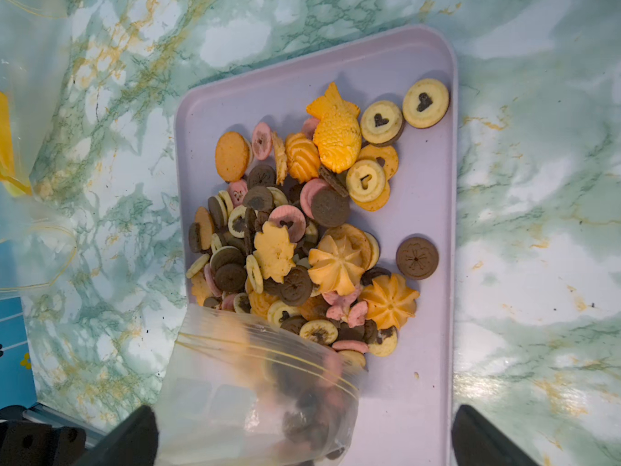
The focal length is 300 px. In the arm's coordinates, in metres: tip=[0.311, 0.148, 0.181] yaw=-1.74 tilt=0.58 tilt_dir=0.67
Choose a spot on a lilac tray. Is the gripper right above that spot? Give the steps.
Lilac tray: at (399, 451)
Spot straight below the gripper: (386, 304)
Offset right in the image ≈ 0.010 m
Offset up in the image ≈ -0.122 m
Image right, in the arm's axes = (cos(yaw), sin(yaw)) = (cos(-1.74), sin(-1.74)) = (-0.168, -0.986)
Image up, in the arm's axes = (-sin(yaw), cos(yaw)) = (0.986, -0.168)
Move = offset right × image right + offset up × image up = 0.010 × (-0.168, -0.986) + (-0.122) × (0.986, -0.168) = (-0.122, 0.011) m
Goal = tip + move = (0.311, 0.148) + (-0.122, 0.011) = (0.189, 0.159) m
Distance to move = √((-0.122)² + 0.011²) = 0.122 m
Lined up (within 0.02 m)? 0.122 ≥ 0.02, so no
